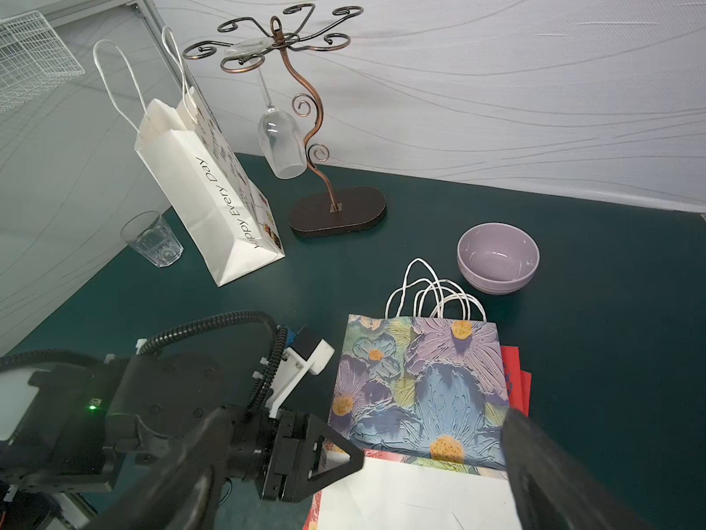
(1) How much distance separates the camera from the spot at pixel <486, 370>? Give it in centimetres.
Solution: 37.0
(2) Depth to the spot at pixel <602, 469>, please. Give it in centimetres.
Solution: 31.7
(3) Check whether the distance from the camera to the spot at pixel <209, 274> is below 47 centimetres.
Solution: no
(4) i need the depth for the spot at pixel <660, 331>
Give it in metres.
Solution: 0.388
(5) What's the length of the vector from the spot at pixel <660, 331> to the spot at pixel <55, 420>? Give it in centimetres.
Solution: 63.9
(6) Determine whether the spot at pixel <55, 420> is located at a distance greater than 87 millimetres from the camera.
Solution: yes
